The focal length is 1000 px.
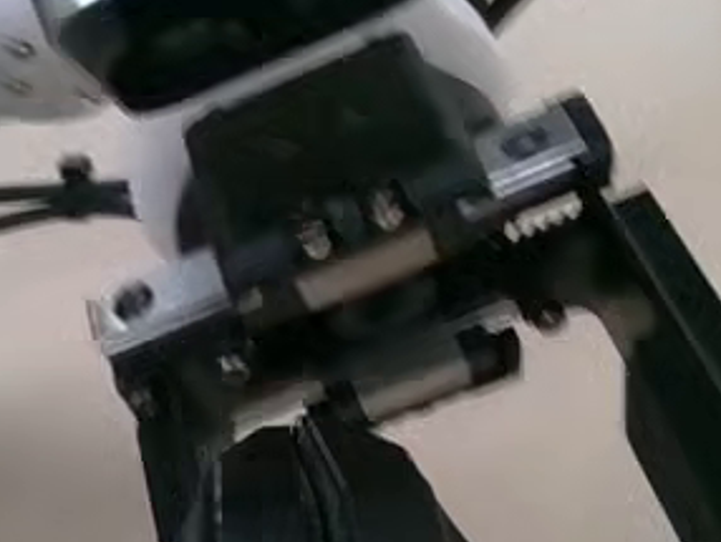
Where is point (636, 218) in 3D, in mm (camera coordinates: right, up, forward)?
(35, 6, 136)

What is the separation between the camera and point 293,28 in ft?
0.384

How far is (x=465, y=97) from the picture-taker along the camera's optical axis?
0.151 meters

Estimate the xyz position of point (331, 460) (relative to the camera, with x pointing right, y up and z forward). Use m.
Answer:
(-0.002, -0.015, 0.080)

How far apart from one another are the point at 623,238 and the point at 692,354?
18 mm

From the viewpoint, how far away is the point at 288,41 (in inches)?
4.70

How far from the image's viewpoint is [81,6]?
0.310 feet

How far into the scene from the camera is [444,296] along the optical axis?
145 millimetres

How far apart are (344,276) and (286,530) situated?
0.062m

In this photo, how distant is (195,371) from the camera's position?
0.134 m

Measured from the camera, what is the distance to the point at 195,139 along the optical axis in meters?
0.134

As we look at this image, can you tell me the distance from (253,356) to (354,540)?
6.7cm

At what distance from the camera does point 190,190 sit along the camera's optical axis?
139 millimetres

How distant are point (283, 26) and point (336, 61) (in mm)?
22

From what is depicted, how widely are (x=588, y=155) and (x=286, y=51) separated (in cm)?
4.2

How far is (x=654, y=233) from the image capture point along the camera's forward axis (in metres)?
0.135

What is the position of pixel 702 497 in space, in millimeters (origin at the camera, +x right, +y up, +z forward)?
(39, -26, 117)

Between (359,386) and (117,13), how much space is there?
6.2 centimetres
